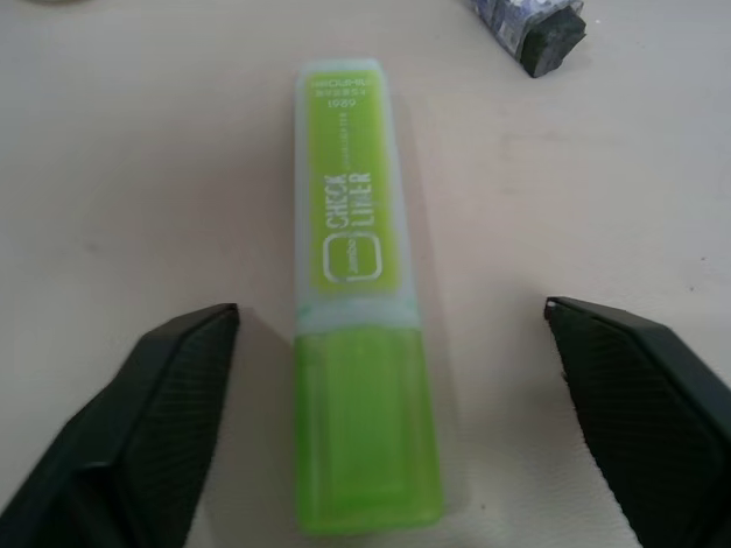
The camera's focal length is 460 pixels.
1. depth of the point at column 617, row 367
Maybe 2.9 in.
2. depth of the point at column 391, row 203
Maybe 3.9 in.
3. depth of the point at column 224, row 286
Maybe 4.1 in.
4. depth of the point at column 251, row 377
Maybe 3.8 in.
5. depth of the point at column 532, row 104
Maybe 5.3 in.
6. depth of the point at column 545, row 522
Maybe 3.3 in.
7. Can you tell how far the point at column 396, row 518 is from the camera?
Approximately 2.9 in.
